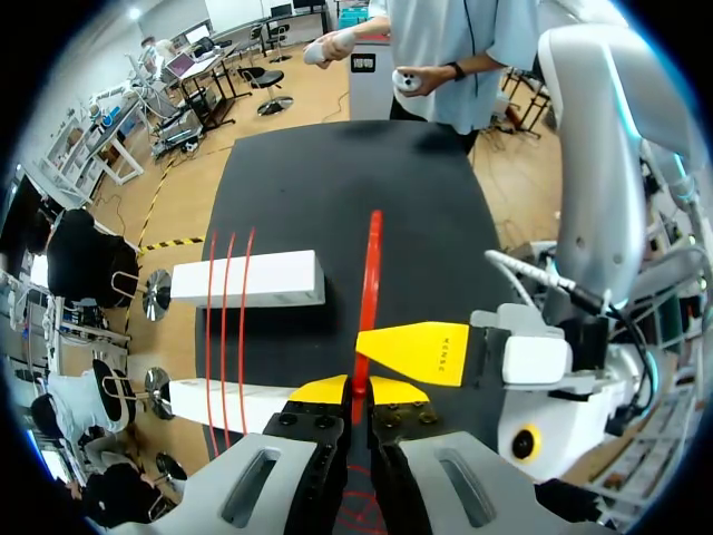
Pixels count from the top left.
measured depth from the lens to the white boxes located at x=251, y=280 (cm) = 33.3
